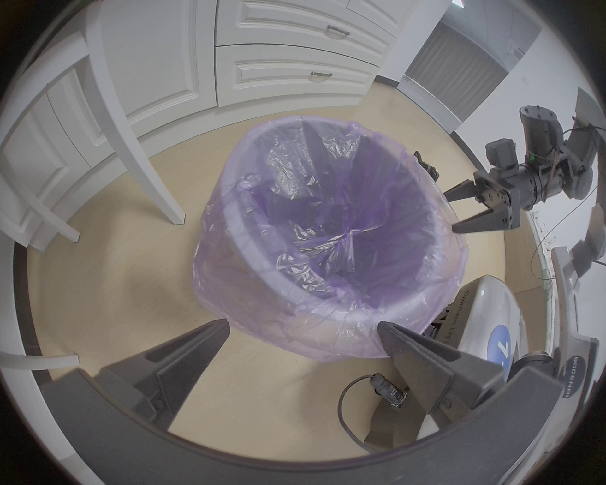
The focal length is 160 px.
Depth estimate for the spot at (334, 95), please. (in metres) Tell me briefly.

The spot at (334, 95) is at a depth of 0.588m.

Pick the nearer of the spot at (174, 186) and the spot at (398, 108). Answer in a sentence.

Between the spot at (174, 186) and the spot at (398, 108), the one that comes first in depth is the spot at (174, 186).

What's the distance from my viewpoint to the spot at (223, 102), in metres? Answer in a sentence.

The image puts the spot at (223, 102) at a depth of 0.361m.

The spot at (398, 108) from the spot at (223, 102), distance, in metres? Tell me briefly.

The spot at (398, 108) and the spot at (223, 102) are 1.442m apart.

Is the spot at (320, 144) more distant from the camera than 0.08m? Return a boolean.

True

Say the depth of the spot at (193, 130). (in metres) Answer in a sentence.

The image puts the spot at (193, 130) at a depth of 0.384m.

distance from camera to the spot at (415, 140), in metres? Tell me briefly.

The spot at (415, 140) appears at a camera distance of 0.803m.

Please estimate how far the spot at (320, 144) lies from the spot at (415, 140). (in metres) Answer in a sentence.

As the crow flies, the spot at (320, 144) to the spot at (415, 140) is 1.072m.

